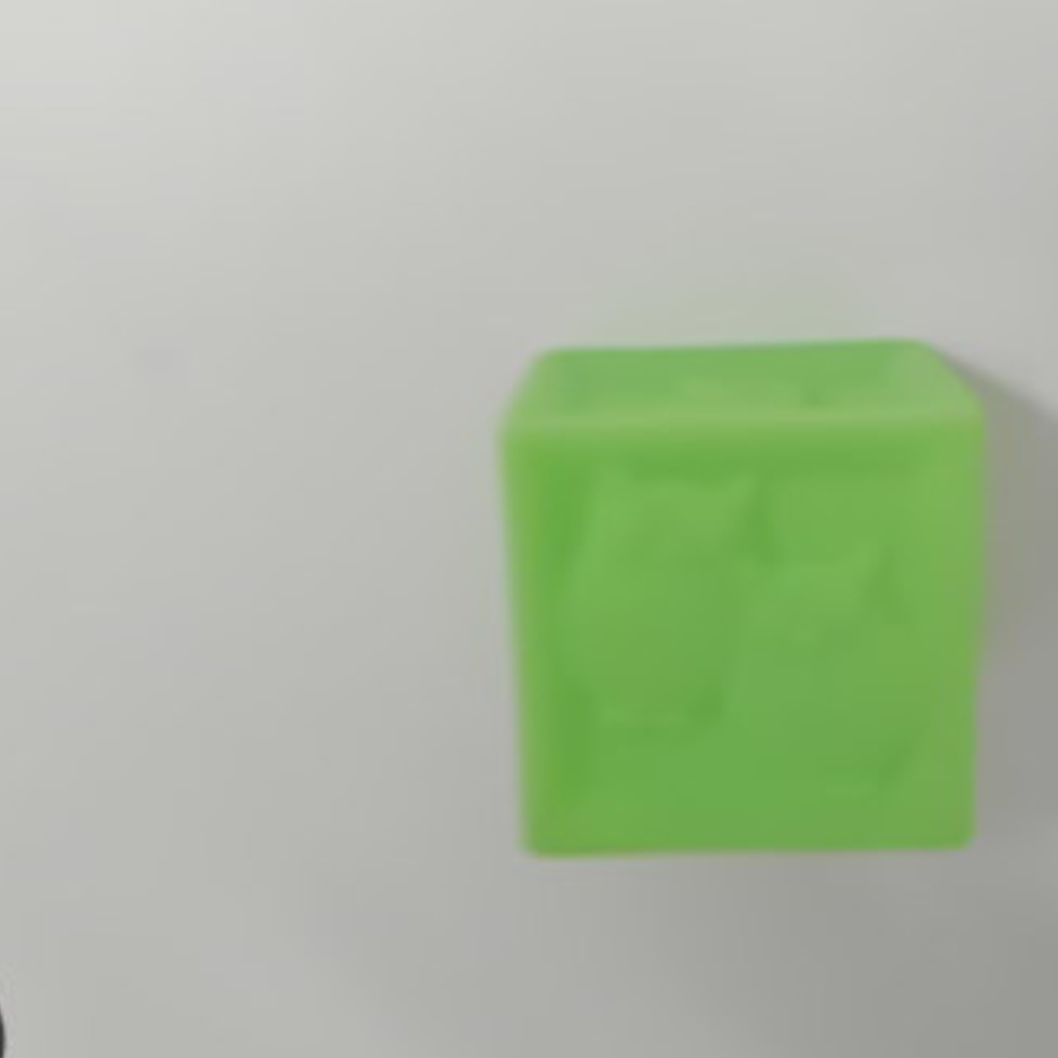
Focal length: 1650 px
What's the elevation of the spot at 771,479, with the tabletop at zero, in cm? 5
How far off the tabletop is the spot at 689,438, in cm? 5
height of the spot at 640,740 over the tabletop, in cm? 5
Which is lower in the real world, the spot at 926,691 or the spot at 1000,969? spot at 1000,969
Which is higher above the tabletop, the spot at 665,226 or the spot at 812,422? spot at 812,422
